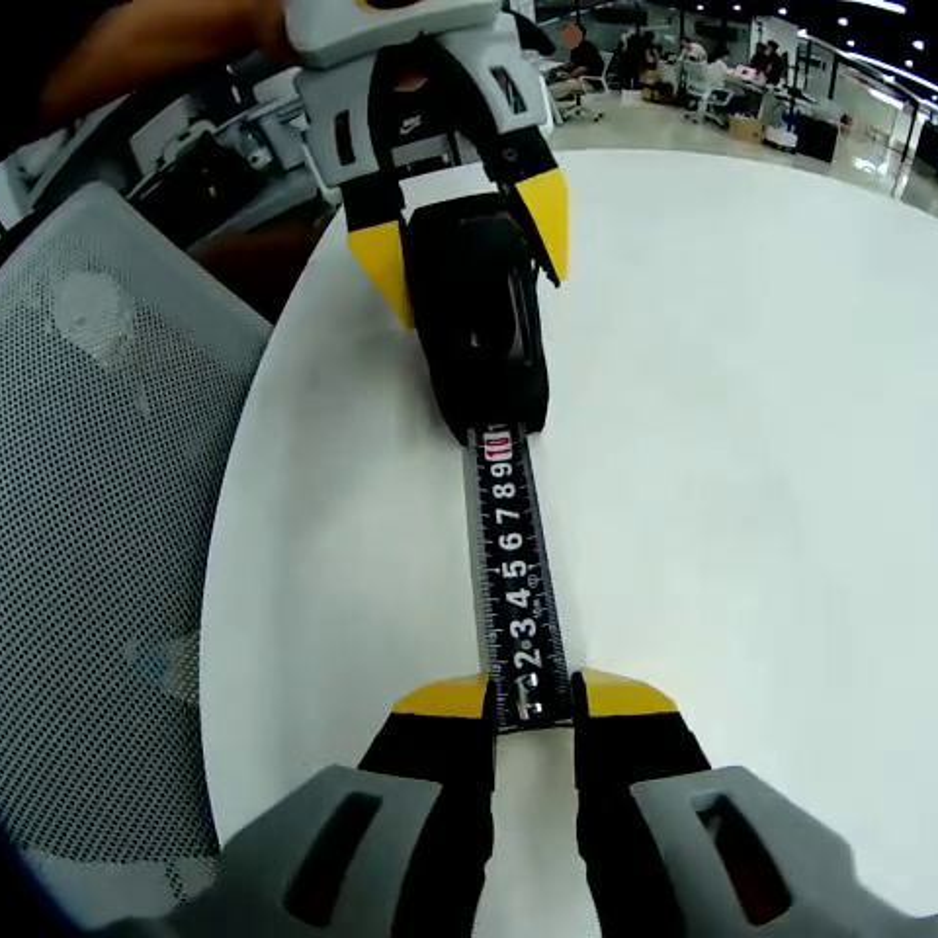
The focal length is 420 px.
Quick one: is the tape measure at x=522, y=645 under 4.1 cm wide? Return a boolean.
True
From where this photo was taken, how far away is the tape measure at x=522, y=645? Tell me briefly.
Roughly 12.2 cm.
